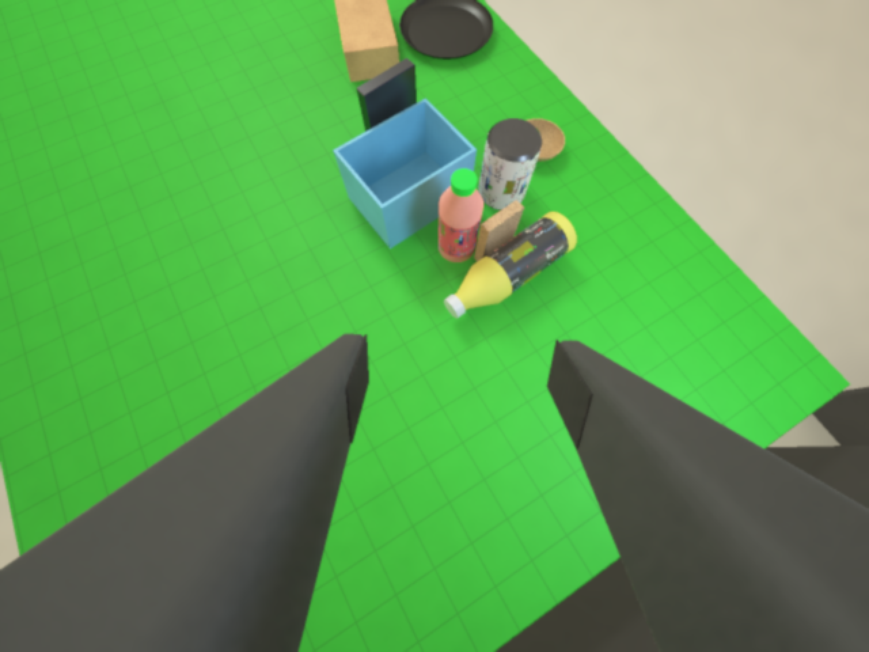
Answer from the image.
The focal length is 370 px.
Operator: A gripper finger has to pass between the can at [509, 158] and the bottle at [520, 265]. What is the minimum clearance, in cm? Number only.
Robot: 5.1
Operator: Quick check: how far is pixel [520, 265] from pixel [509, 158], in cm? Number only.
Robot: 14.0
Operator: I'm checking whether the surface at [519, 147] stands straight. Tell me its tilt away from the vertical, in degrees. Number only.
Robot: 90
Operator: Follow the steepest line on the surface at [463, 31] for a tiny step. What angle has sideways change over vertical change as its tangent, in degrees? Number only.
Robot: 90
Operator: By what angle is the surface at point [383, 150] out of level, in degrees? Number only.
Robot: 90
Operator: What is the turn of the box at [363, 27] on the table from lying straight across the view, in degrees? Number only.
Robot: 78
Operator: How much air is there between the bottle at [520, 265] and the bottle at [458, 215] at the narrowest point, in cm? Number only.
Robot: 2.5
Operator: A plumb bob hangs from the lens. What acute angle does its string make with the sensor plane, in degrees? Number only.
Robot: 71
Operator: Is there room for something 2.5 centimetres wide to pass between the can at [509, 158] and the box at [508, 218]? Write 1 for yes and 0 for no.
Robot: 1
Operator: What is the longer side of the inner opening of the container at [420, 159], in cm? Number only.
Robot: 14.7
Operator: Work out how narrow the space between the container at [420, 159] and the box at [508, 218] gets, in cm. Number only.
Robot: 8.9
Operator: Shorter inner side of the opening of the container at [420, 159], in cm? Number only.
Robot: 10.7
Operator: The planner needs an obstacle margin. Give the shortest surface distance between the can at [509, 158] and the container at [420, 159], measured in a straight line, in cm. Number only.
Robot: 1.5
